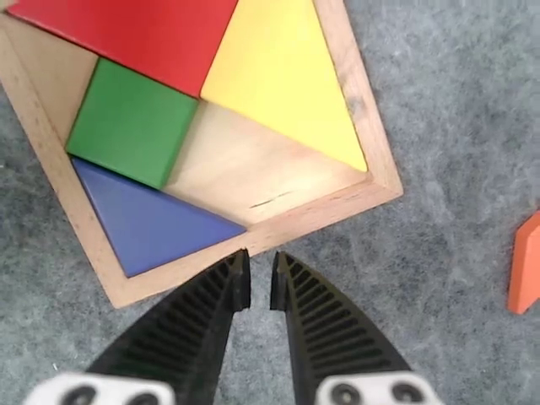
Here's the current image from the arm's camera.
### Shifting my gaze from the yellow triangle @ [272, 73] to the green square in this shot, do my eyes move left or right? Format: JSON
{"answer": "left"}

### If the yellow triangle @ [272, 73] and the green square were packed into a tray keeping their left-to-right order from the photo, which end would the yellow triangle @ [272, 73] go in, right or left? Format: JSON
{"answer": "right"}

### If y increases upward from the bottom of the image, is the y of the dark blue triangle @ [153, 228] minus the y of the green square negative or positive? Format: JSON
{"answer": "negative"}

